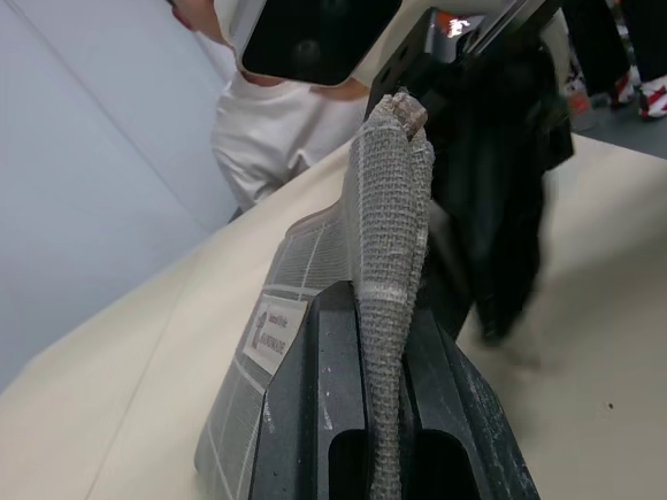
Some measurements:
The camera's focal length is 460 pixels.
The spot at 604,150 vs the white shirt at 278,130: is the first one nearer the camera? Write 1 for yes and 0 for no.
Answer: 1
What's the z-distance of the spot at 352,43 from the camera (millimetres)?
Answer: 146
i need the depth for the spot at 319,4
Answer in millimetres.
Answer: 133
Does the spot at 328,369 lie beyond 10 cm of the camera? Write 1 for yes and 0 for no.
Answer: 0
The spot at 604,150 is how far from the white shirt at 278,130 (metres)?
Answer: 0.701
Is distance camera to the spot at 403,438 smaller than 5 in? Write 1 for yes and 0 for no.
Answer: 1
